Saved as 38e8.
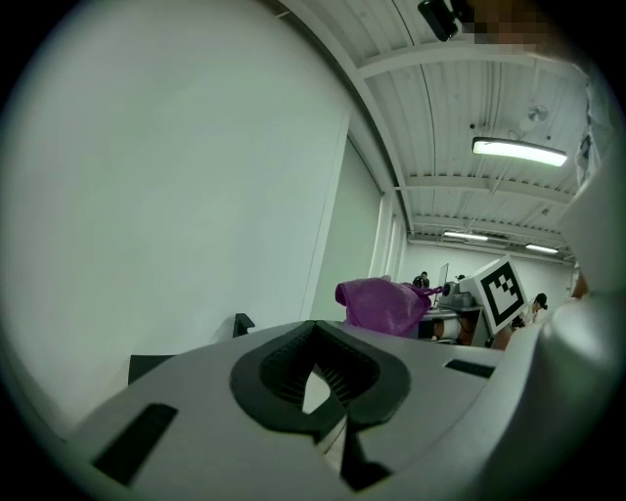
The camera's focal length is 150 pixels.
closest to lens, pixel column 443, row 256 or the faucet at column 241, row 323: the faucet at column 241, row 323
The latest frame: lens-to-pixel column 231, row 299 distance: 53.2 centimeters
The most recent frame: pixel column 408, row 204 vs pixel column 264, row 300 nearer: pixel column 264, row 300
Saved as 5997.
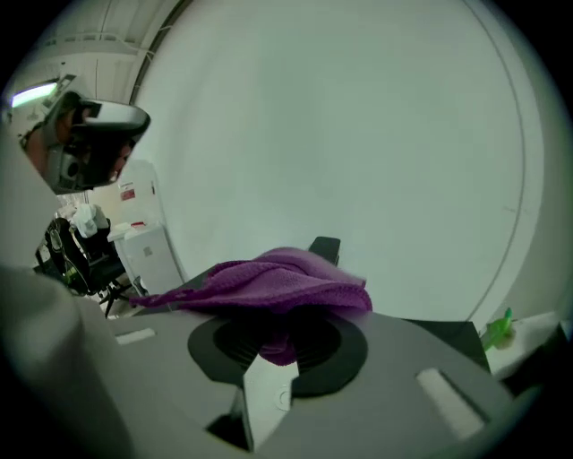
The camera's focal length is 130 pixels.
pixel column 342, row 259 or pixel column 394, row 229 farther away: pixel column 342, row 259
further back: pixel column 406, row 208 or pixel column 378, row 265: pixel column 378, row 265
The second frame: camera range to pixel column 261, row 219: 32.7 centimeters
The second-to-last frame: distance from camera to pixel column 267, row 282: 65.7 centimeters
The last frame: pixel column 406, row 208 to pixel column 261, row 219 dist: 29.7 centimeters
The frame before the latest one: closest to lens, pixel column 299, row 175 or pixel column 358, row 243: pixel column 299, row 175
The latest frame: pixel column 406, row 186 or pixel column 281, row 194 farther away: pixel column 281, row 194
